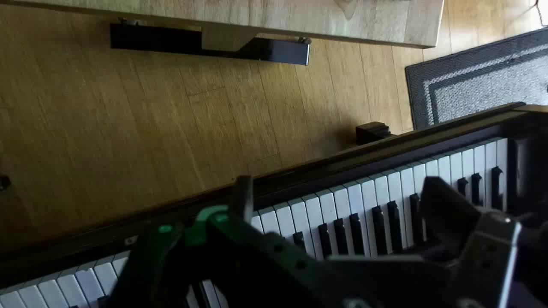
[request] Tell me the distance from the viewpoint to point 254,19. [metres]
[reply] 0.41 metres
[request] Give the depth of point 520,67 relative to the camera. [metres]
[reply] 1.44 metres
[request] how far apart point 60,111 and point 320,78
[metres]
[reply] 0.93 metres
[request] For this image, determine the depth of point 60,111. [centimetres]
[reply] 106 centimetres
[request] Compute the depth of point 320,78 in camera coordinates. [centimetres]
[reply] 123 centimetres
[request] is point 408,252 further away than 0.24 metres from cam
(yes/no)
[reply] yes
